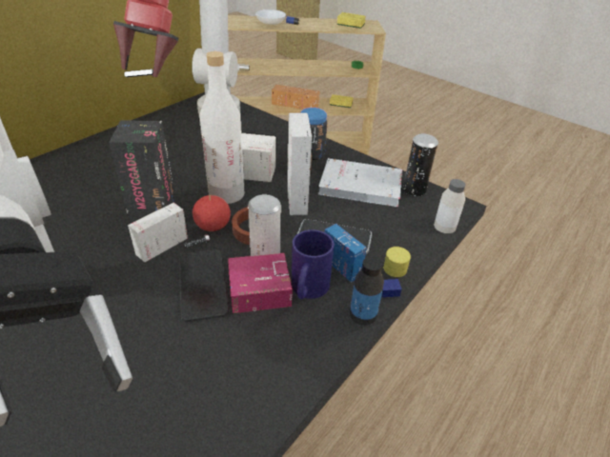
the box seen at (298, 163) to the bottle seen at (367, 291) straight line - 31 centimetres.
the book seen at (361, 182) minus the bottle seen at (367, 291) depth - 33 centimetres.
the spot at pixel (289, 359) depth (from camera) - 70 centimetres.
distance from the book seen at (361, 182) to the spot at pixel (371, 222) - 12 centimetres.
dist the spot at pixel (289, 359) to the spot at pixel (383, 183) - 49 centimetres.
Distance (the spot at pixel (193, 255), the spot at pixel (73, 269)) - 40 centimetres.
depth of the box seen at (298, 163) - 89 centimetres.
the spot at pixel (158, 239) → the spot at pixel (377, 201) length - 46 centimetres.
